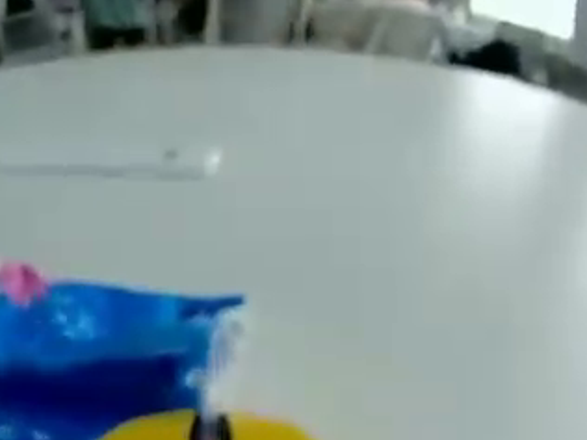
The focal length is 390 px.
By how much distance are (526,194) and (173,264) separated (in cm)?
30.6

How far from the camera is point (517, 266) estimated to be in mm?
229

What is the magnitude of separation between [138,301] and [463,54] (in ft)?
8.266

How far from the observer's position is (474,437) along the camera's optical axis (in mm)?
134

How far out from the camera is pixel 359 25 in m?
1.489

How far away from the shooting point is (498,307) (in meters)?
0.198

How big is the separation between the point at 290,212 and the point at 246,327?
0.329ft

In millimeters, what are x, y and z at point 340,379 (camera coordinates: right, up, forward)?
(22, -66, 156)

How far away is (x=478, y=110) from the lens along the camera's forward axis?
521 mm

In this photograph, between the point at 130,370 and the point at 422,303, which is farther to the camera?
the point at 422,303

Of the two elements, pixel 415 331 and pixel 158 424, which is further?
pixel 415 331

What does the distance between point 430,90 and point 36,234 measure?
57.3 centimetres

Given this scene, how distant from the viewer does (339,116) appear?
1.395 feet

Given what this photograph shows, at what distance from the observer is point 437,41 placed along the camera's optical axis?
5.403 feet

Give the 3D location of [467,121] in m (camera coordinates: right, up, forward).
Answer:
(0.229, 0.125, 0.466)

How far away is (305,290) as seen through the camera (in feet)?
0.651

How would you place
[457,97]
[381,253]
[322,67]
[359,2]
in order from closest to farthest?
[381,253], [457,97], [322,67], [359,2]

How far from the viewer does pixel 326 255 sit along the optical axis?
224 mm

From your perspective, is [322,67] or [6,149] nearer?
[6,149]

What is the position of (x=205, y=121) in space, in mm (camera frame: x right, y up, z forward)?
(-88, 102, 390)

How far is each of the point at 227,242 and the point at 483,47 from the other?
2425 millimetres

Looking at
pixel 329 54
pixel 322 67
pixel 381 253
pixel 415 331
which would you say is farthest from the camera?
pixel 329 54

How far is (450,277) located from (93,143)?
0.323 m
